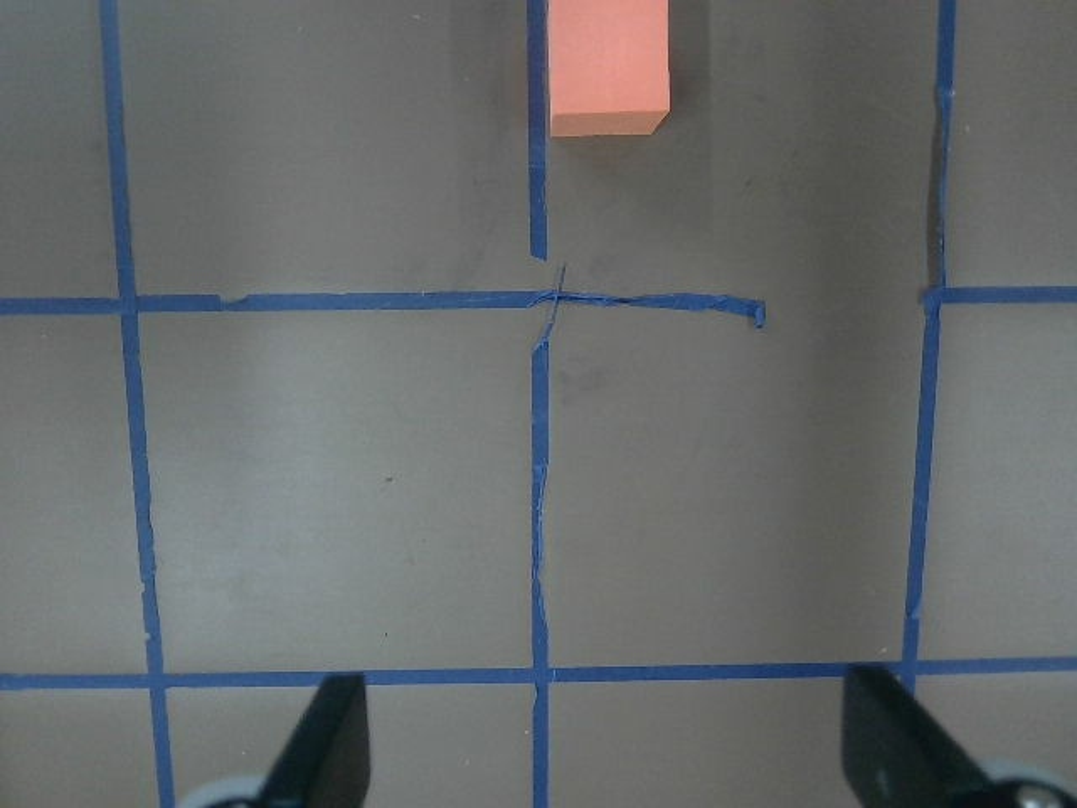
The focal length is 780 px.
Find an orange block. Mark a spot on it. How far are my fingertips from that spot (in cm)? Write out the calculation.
Where the fingertips would meet: pixel (600, 687), depth ~ 16.0 cm
Orange block: pixel (608, 42), depth ~ 39.4 cm
Ahead = object depth - fingertip depth = 39.4 - 16.0 = 23.4 cm
Right of the fingertips ~ 2.2 cm
Down from the fingertips ~ -24.1 cm
Total distance = sqrt(ahead**2 + right**2 + down**2) = sqrt(23.4**2 + 2.2**2 + (-24.1)**2) = 33.7 cm
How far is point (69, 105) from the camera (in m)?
0.447
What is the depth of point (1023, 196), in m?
0.465
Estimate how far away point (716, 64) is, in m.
0.452
